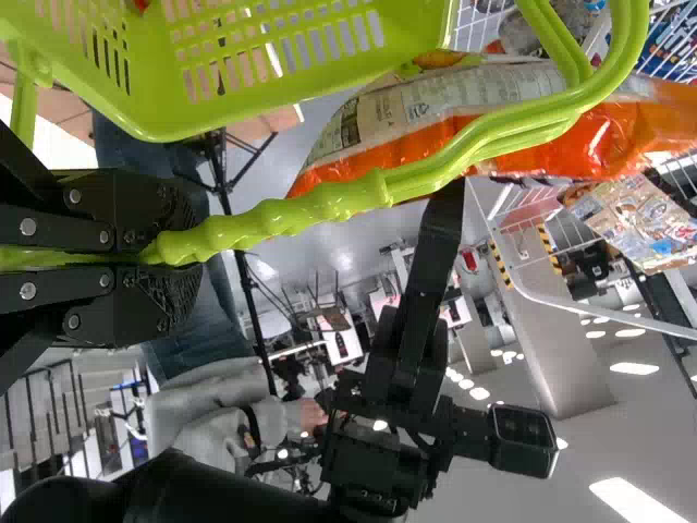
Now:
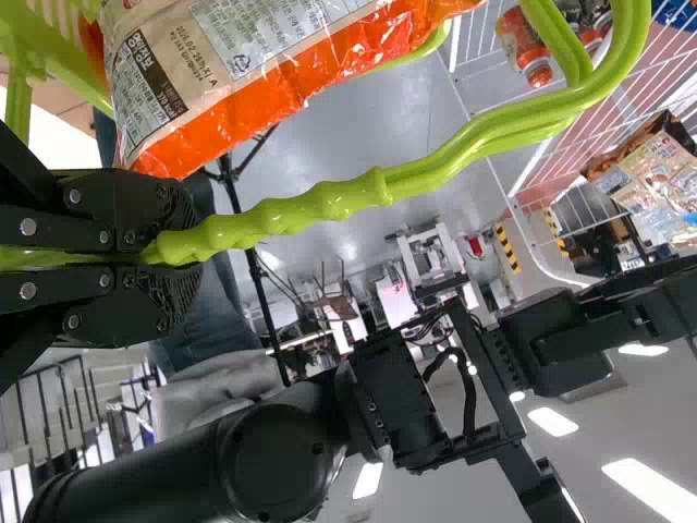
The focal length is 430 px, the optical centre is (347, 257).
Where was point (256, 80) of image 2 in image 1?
moved
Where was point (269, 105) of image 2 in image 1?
moved
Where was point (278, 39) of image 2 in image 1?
moved
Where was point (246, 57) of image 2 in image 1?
moved
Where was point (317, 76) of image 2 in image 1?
moved
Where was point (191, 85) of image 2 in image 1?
moved
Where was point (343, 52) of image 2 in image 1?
moved
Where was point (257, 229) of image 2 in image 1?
moved
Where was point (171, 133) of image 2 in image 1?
moved
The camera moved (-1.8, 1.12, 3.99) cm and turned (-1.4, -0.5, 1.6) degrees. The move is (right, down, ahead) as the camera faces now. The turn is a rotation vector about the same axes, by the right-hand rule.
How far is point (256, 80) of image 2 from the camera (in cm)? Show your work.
In image 1: it moved, so can't triangulate
Depth ≈ 19.0 cm
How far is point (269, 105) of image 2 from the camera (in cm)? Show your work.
In image 1: it moved, so can't triangulate
Depth ≈ 19.8 cm
